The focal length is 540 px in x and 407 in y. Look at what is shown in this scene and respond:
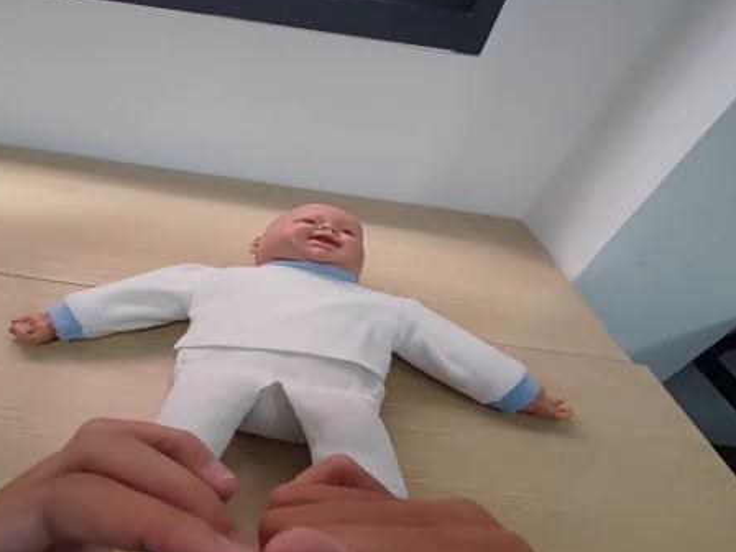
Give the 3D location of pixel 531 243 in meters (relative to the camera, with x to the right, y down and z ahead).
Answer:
(0.231, -0.064, 0.854)

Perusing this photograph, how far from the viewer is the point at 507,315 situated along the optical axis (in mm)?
654

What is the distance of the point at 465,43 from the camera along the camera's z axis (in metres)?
0.719

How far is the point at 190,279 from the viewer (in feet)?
1.536

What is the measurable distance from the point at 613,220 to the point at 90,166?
71.5 centimetres

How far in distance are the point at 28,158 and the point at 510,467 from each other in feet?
2.594

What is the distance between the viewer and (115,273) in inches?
21.28

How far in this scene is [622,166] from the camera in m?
0.751

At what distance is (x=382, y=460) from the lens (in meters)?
0.354

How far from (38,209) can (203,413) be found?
18.32 inches

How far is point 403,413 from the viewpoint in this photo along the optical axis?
0.465m

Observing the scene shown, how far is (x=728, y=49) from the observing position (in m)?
0.626

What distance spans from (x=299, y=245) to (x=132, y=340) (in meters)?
0.189

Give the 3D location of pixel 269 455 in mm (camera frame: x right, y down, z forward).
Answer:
(-74, 179, 399)

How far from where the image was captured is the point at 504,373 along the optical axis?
489 millimetres

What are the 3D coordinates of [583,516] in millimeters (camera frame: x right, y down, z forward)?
(146, 225, 417)
